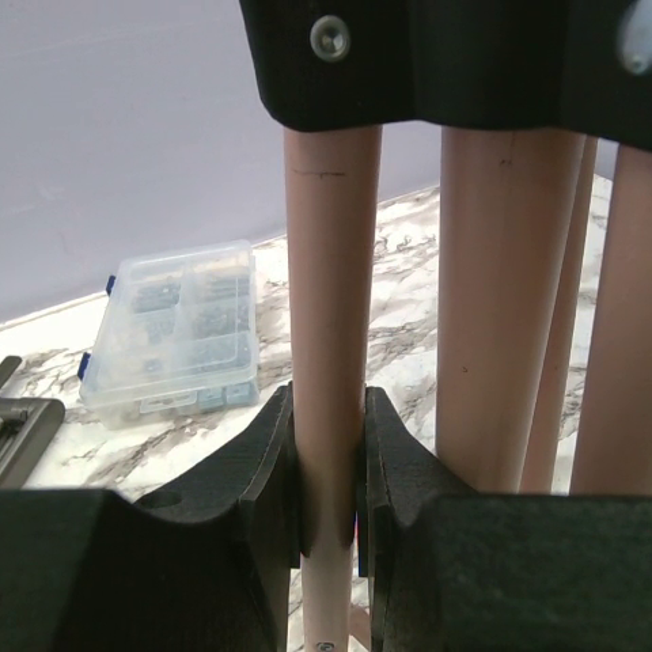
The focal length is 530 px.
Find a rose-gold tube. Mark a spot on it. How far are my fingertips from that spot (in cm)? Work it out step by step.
Where the fingertips would meet: pixel (333, 400), depth ≈ 14.9 cm
Rose-gold tube: pixel (508, 184), depth ≈ 7.3 cm
Forward = object depth - fingertip depth = 7.3 - 14.9 = -7.6 cm
Right of the fingertips ≈ 2.7 cm
Down from the fingertips ≈ -3.9 cm
Total distance = √(forward² + right² + down²) = √((-7.6)² + 2.7² + (-3.9)²) = 9.0 cm
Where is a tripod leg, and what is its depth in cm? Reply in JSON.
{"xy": [333, 166], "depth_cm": 7.6}
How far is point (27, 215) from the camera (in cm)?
52.0
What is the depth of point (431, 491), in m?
0.078
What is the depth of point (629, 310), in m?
0.072
